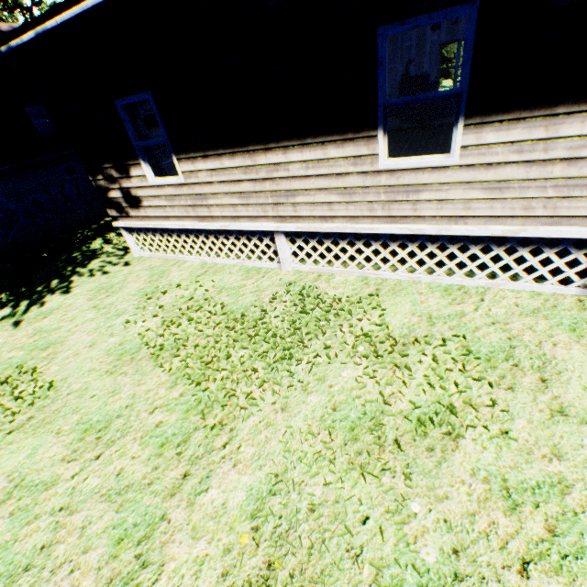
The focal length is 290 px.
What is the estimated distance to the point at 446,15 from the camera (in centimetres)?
319

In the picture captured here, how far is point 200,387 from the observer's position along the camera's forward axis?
403 cm

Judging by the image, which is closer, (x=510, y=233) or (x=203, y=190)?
(x=510, y=233)

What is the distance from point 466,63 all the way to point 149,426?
5.74m

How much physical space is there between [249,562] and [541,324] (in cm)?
443

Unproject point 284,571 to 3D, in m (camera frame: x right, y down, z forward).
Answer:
(-0.07, 2.26, 2.38)

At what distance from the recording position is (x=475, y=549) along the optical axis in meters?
2.29

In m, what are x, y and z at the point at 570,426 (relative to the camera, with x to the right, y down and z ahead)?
(2.72, 1.31, 2.89)

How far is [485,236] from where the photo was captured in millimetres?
4387

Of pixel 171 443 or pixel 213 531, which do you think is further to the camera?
pixel 171 443

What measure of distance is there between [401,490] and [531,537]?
0.96 meters

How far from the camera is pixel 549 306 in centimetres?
420

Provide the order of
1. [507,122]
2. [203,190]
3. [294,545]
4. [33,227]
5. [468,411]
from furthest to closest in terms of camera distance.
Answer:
[33,227], [203,190], [507,122], [468,411], [294,545]

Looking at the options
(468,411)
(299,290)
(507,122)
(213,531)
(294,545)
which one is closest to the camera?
(294,545)

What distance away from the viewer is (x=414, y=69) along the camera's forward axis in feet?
36.7

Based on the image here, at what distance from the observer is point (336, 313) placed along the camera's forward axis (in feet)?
15.9

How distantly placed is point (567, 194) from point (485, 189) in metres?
0.88

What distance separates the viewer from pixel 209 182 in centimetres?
585

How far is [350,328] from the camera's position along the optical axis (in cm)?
454

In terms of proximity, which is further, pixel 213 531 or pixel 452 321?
pixel 452 321

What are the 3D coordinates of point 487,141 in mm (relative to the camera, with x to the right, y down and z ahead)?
(2422, -1895, 3664)

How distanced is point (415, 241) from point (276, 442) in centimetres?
373

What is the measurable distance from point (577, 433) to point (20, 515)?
225 inches
